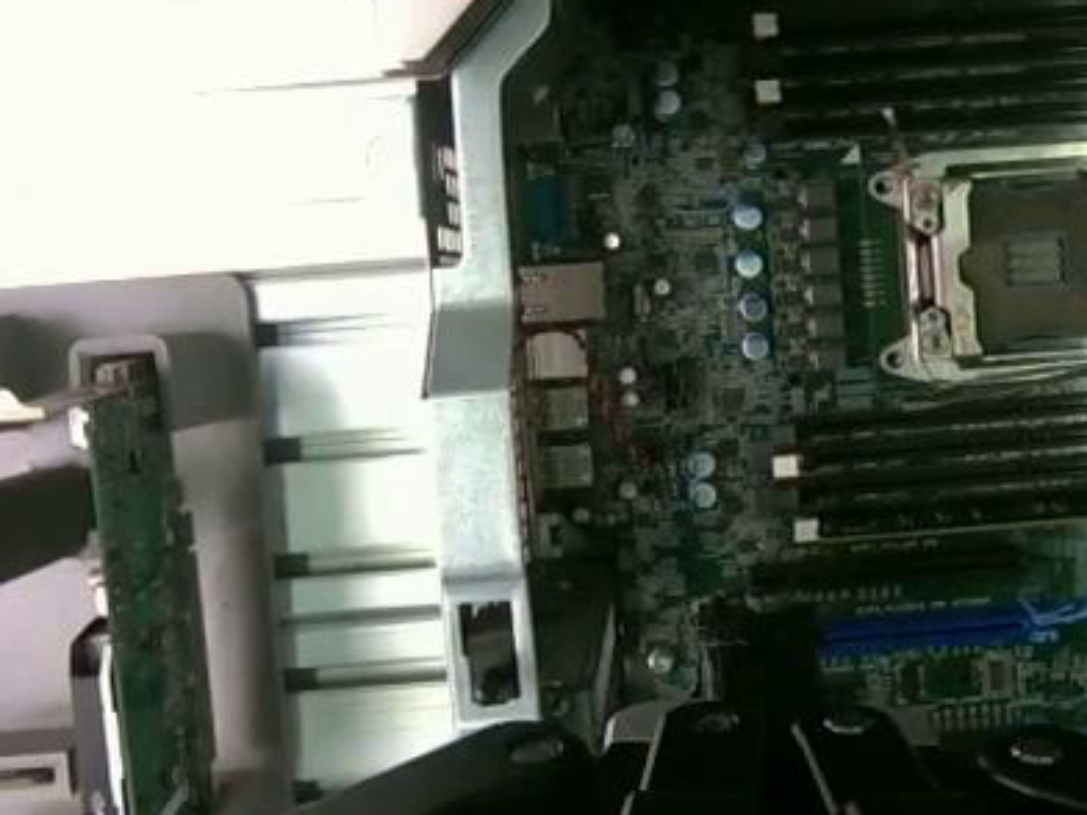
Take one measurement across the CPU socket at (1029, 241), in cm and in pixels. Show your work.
True size ≈ 7.4 cm
Opposite edges: (1024, 144), (1038, 377)
Size in pixels = √((1038 - 1024)² + (377 - 144)²) = 233 px
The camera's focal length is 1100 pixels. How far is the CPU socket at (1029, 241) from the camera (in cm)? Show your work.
Depth = focal length · true size / size in pixels = 1100 · 7.4 / 233 = 34.9 cm
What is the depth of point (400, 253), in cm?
36.5
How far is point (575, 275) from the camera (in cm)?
31.9
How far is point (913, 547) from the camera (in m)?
0.351
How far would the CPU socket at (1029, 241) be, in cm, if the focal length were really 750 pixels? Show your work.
Depth = focal length · true size / size in pixels = 750 · 7.4 / 233 = 23.8 cm
